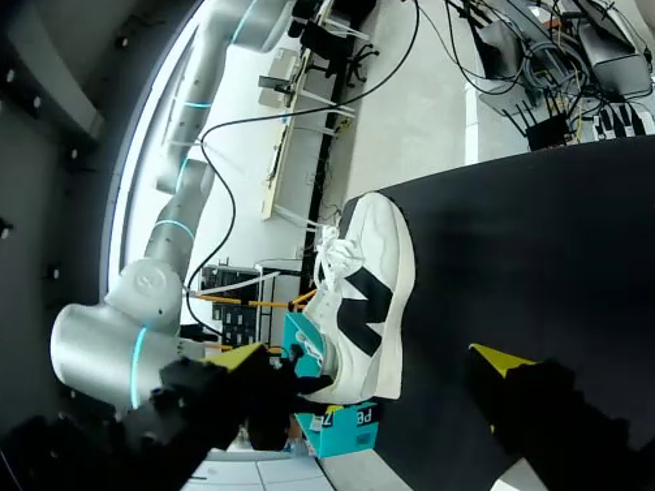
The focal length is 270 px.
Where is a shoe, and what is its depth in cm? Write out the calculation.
Pixel: (363, 271)
Opposite edges: (316, 293), (405, 305)
Apparent size = sqrt((405 - 316)^2 + (305 - 293)^2) = 90 px
Physical size: about 11.1 cm
Distance = focal length * physical size / apparent size = 270 * 11.1 / 90 = 33.3 cm
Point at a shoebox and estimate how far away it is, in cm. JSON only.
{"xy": [347, 429], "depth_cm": 55.3}
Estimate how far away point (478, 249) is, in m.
0.433
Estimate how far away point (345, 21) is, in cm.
329.9
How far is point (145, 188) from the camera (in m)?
2.401
